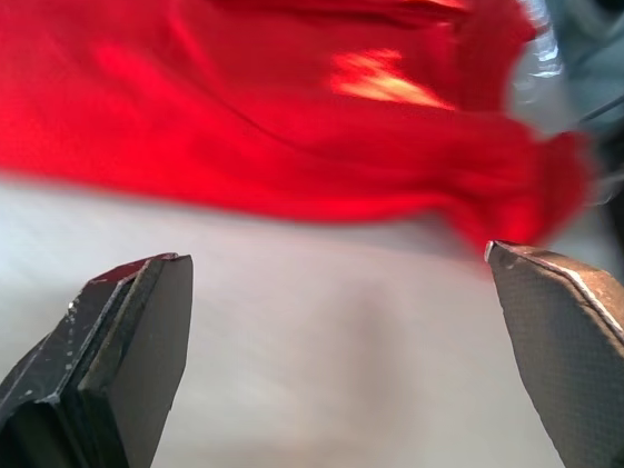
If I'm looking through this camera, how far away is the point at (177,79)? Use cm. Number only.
13.1
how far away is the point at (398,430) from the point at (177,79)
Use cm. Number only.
12.1
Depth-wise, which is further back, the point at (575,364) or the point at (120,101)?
point at (120,101)
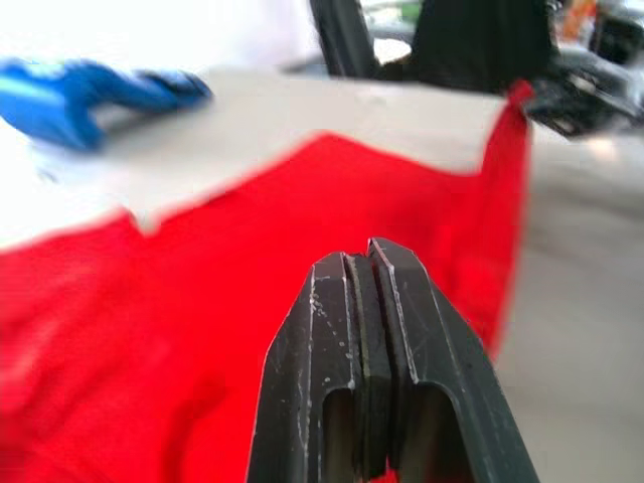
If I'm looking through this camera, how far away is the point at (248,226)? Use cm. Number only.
33.0
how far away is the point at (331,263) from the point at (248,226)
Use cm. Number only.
26.0
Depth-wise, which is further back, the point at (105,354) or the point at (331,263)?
point at (105,354)
